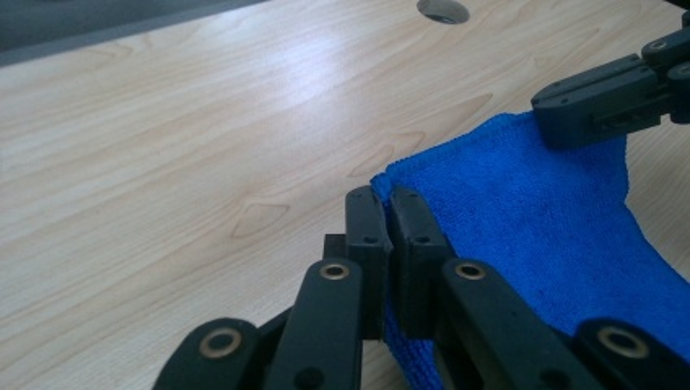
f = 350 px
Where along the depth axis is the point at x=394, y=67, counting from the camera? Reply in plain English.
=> In this image, the depth of the point at x=394, y=67 is roughly 260 millimeters.
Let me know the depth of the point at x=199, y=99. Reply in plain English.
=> The camera is separated from the point at x=199, y=99 by 219 millimeters.
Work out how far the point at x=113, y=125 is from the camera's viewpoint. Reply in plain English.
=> The distance from the camera to the point at x=113, y=125 is 200 millimeters.
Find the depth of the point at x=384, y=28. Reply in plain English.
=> In camera coordinates, the point at x=384, y=28 has a depth of 292 millimeters.
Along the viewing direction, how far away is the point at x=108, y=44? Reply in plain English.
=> The image puts the point at x=108, y=44 at a depth of 242 millimeters.
